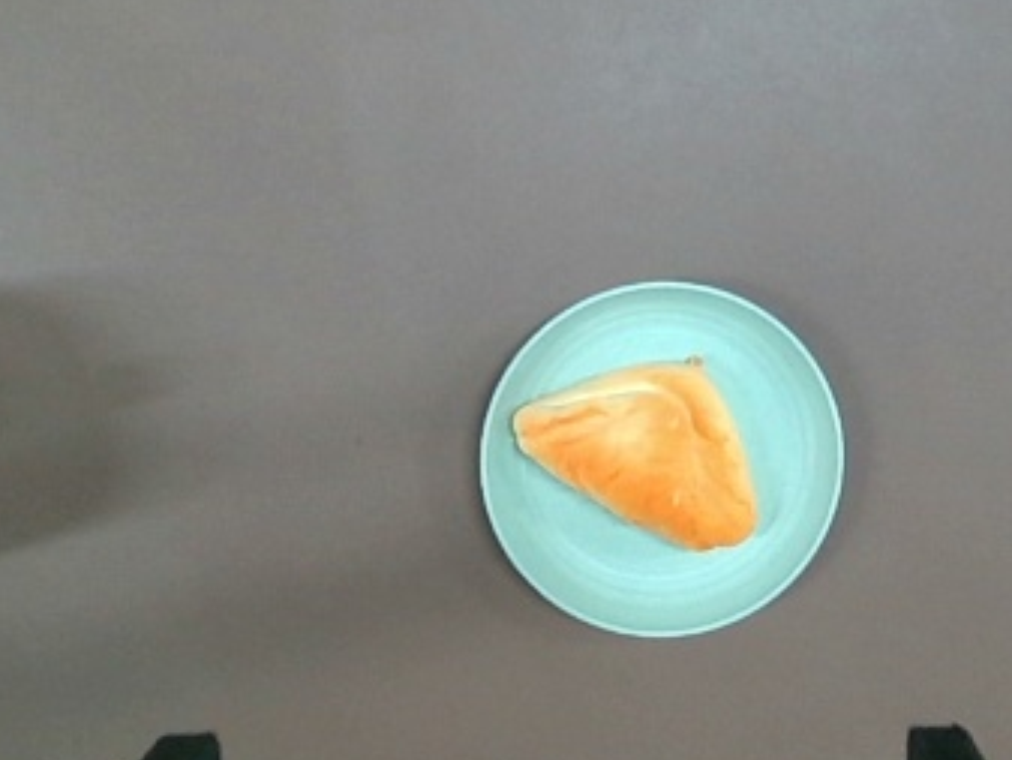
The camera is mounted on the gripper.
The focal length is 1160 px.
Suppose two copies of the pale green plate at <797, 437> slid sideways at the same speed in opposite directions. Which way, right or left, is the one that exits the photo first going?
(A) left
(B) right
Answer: B
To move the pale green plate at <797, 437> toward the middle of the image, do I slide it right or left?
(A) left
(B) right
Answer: A
